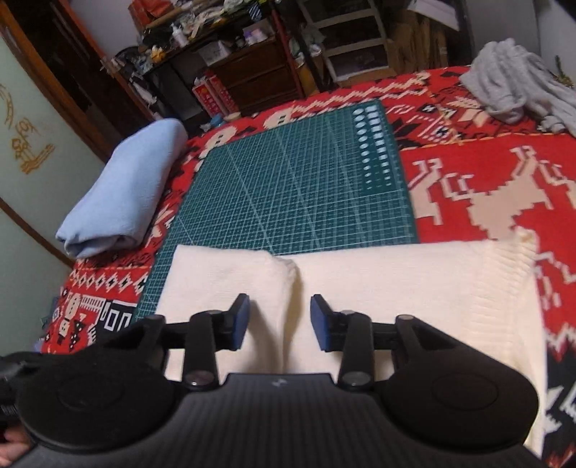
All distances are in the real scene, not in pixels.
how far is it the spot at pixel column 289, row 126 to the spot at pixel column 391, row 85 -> about 0.178 m
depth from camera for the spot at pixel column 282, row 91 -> about 1.523 m
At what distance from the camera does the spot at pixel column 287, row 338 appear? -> about 0.155 m
